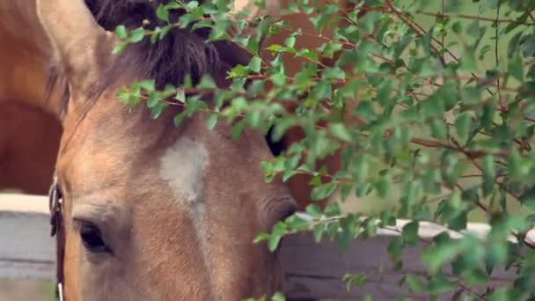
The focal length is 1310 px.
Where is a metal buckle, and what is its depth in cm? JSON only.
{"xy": [54, 205], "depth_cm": 117.3}
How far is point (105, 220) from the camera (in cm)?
105.5
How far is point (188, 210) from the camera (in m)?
1.046
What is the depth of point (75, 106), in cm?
115.3
